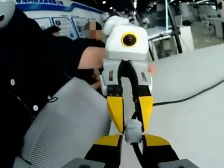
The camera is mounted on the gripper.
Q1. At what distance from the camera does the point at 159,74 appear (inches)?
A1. 17.3 in

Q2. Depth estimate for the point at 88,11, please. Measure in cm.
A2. 268.3 cm

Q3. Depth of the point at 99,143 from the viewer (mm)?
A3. 88 mm

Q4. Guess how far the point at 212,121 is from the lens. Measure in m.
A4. 0.152 m

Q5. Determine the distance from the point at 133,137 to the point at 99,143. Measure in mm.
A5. 38 mm

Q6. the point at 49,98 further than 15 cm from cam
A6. yes

